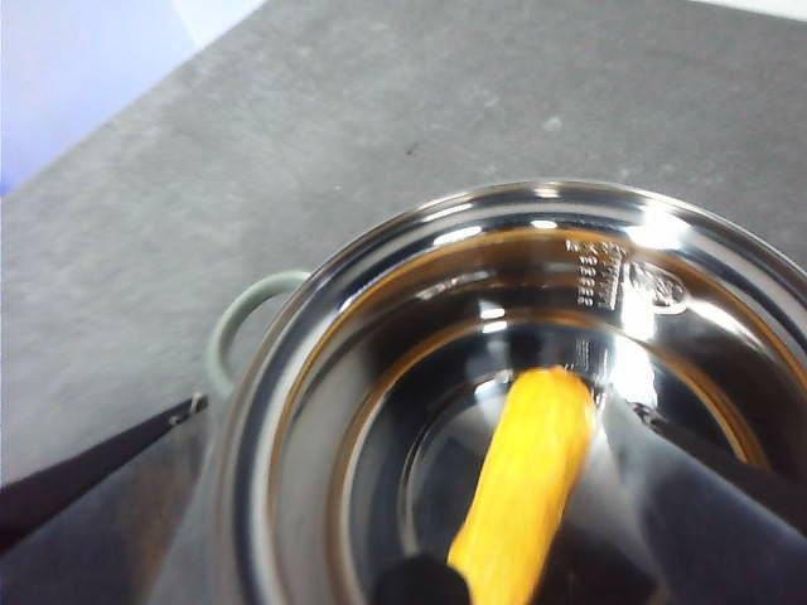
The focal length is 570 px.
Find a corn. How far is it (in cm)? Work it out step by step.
Pixel: (527, 485)
Edges: (480, 472), (565, 504)
Size in pixels = √((565 - 480)² + (504 - 472)²) = 91 px
Actual size ≈ 3.7 cm
Distance from the camera = focal length · actual size / size in pixels = 570 · 3.7 / 91 = 23.2 cm
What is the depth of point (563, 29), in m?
0.546
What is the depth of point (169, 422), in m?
0.111
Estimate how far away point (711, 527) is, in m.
0.097
